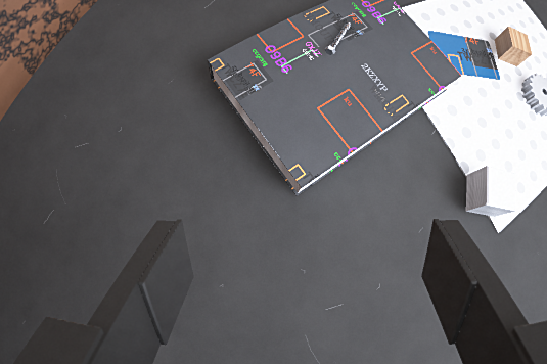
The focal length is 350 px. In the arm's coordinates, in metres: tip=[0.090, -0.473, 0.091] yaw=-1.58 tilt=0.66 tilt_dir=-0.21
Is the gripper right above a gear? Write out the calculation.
Gear: pixel (540, 94)
Spot straight below the gripper: (277, 259)
Error right in the picture ~ 0.291 m
Error up in the picture ~ 0.170 m
Picture right, in the arm's axes = (cos(yaw), sin(yaw)) = (cos(-1.58), sin(-1.58)) = (-0.009, -1.000)
Picture up, in the arm's axes = (-sin(yaw), cos(yaw)) = (1.000, -0.009)
Move = error right * picture right + error up * picture up = 0.291 * (-0.009, -1.000) + 0.170 * (1.000, -0.009) = (0.167, -0.293) m
Target = tip + move = (0.090, -0.473) + (0.167, -0.293) = (0.257, -0.766) m
Distance to move = sqrt(0.167**2 + (-0.293)**2) = 0.337 m
Lined up (within 0.02 m)? 0.337 >= 0.02, so no
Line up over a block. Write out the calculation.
Block: pixel (490, 191)
Spot straight below the gripper: (277, 259)
Error right in the picture ~ 0.175 m
Error up in the picture ~ 0.050 m
Picture right, in the arm's axes = (cos(yaw), sin(yaw)) = (cos(-1.58), sin(-1.58)) = (-0.009, -1.000)
Picture up, in the arm's axes = (-sin(yaw), cos(yaw)) = (1.000, -0.009)
Move = error right * picture right + error up * picture up = 0.175 * (-0.009, -1.000) + 0.050 * (1.000, -0.009) = (0.048, -0.175) m
Target = tip + move = (0.090, -0.473) + (0.048, -0.175) = (0.138, -0.648) m
Distance to move = sqrt(0.048**2 + (-0.175)**2) = 0.181 m
Lined up before the move (within 0.02 m)? 0.181 >= 0.02, so no
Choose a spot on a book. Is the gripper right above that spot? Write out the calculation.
Book: pixel (333, 88)
Spot straight below the gripper: (277, 259)
Error right in the picture ~ 0.041 m
Error up in the picture ~ 0.130 m
Picture right, in the arm's axes = (cos(yaw), sin(yaw)) = (cos(-1.58), sin(-1.58)) = (-0.009, -1.000)
Picture up, in the arm's axes = (-sin(yaw), cos(yaw)) = (1.000, -0.009)
Move = error right * picture right + error up * picture up = 0.041 * (-0.009, -1.000) + 0.130 * (1.000, -0.009) = (0.130, -0.042) m
Target = tip + move = (0.090, -0.473) + (0.130, -0.042) = (0.220, -0.515) m
Distance to move = sqrt(0.130**2 + (-0.042)**2) = 0.137 m
Lined up (within 0.02 m)? 0.137 >= 0.02, so no
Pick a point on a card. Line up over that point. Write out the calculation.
Card: pixel (467, 55)
Spot straight below the gripper: (277, 259)
Error right in the picture ~ 0.204 m
Error up in the picture ~ 0.213 m
Picture right, in the arm's axes = (cos(yaw), sin(yaw)) = (cos(-1.58), sin(-1.58)) = (-0.009, -1.000)
Picture up, in the arm's axes = (-sin(yaw), cos(yaw)) = (1.000, -0.009)
Move = error right * picture right + error up * picture up = 0.204 * (-0.009, -1.000) + 0.213 * (1.000, -0.009) = (0.211, -0.206) m
Target = tip + move = (0.090, -0.473) + (0.211, -0.206) = (0.301, -0.679) m
Distance to move = sqrt(0.211**2 + (-0.206)**2) = 0.295 m
Lined up before the move (within 0.02 m)? 0.295 >= 0.02, so no
